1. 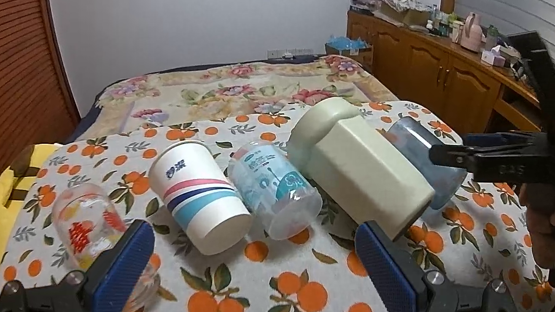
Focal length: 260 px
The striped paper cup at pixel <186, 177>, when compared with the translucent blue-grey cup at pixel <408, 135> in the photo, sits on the left.
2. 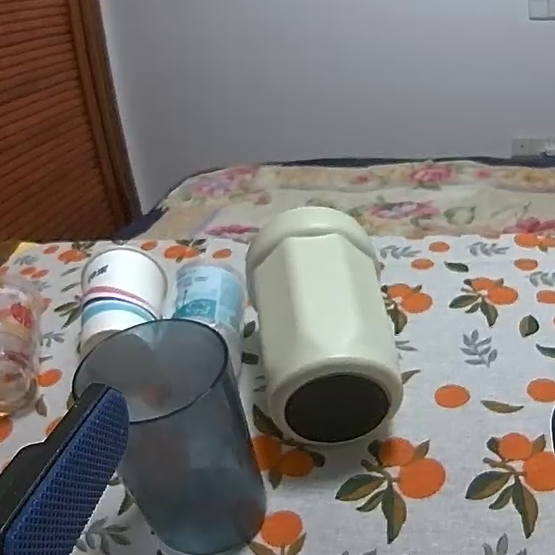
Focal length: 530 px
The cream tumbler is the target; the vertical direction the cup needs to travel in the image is up.
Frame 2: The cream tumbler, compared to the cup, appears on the right side in the image.
